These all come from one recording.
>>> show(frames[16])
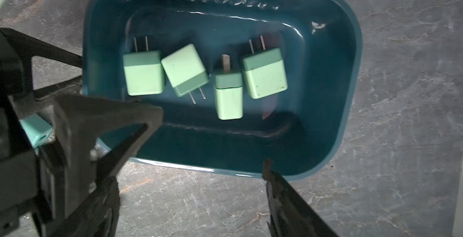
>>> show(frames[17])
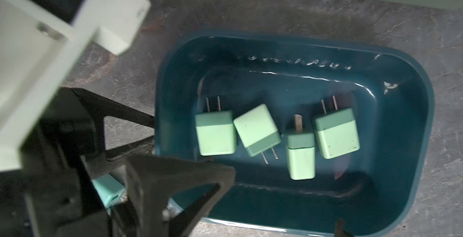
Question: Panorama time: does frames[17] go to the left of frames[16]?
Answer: yes

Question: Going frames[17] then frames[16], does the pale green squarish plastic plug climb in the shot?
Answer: yes

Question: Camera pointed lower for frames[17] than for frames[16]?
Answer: no

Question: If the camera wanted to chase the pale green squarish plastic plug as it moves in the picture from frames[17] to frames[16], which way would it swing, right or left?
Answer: left

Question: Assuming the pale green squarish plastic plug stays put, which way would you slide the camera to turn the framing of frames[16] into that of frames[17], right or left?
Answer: left

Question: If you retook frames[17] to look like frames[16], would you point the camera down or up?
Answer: down

